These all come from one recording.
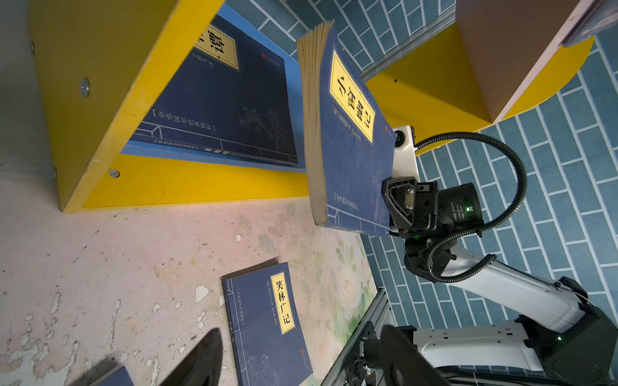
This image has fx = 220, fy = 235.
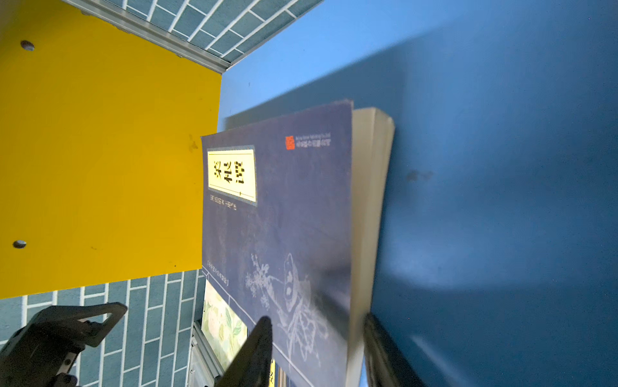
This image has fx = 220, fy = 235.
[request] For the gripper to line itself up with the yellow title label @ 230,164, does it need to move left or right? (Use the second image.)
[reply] Left
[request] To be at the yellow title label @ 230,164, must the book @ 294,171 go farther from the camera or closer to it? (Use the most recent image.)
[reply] Farther
